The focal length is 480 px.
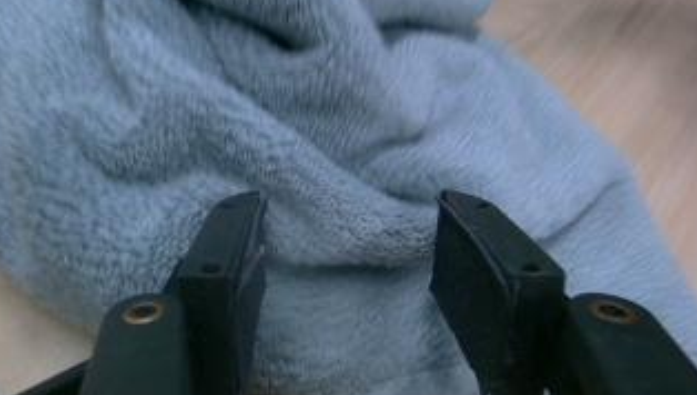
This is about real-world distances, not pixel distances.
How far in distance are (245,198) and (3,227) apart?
0.051m

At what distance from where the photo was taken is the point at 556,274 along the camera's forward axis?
0.243 feet

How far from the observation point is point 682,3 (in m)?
0.352

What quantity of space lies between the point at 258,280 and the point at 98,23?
73mm

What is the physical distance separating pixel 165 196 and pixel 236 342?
0.127 feet

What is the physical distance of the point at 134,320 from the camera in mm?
63

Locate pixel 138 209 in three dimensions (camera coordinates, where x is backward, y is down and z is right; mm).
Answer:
(-93, 2, -42)

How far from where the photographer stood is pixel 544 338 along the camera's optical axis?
75 mm

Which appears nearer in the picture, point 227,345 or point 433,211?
point 227,345

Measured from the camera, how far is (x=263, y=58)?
0.107 meters

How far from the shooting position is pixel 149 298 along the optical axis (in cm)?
6.7

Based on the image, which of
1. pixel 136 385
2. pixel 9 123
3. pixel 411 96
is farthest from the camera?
pixel 411 96

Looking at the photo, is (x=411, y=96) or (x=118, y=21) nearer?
(x=118, y=21)

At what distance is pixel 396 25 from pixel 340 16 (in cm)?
5.4

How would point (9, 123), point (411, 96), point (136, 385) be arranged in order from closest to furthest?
1. point (136, 385)
2. point (9, 123)
3. point (411, 96)

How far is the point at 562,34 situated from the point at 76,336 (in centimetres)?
28.1

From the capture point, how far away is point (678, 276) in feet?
0.542

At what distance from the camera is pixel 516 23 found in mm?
273

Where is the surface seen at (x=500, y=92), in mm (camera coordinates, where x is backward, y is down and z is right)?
(-173, -37, 52)

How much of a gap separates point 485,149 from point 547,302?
0.237 feet

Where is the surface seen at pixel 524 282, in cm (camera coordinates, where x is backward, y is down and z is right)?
(-7.3, 1.2, 2.6)

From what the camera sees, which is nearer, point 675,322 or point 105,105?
point 105,105

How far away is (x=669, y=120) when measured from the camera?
25.4cm
